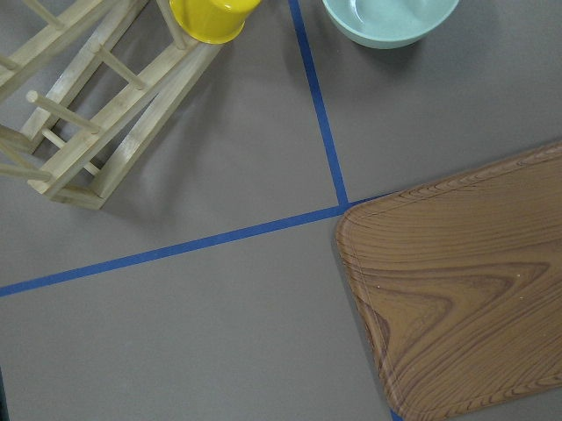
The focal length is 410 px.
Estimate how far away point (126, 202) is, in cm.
44.1
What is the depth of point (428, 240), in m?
0.40
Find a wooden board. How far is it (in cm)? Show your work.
Pixel: (453, 259)
Opposite edges: (445, 179), (510, 399)
Apparent span = sqrt((510 - 445)^2 + (399 - 179)^2) = 229 px
True span: about 21.4 cm
Distance from the camera = focal length * true span / apparent span = 410 * 21.4 / 229 = 38.3 cm
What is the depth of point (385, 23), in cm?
41.9
